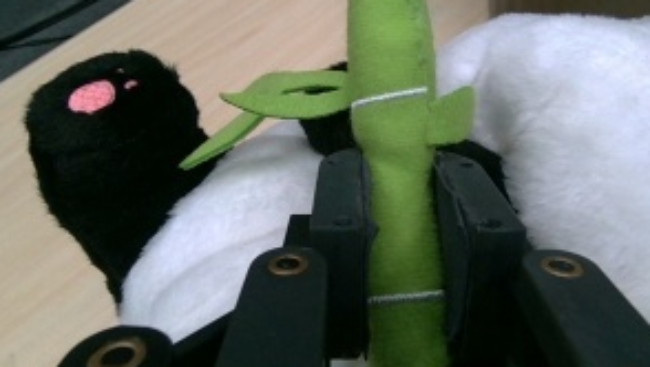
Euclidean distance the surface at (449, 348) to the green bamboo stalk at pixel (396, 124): 4 cm
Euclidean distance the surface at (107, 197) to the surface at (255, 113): 4 cm
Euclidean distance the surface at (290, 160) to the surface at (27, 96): 34 cm
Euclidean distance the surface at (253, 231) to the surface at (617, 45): 8 cm
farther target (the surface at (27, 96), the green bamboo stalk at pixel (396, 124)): the surface at (27, 96)
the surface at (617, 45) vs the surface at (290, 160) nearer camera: the surface at (617, 45)
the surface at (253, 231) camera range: 10 cm
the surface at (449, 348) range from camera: 9 cm
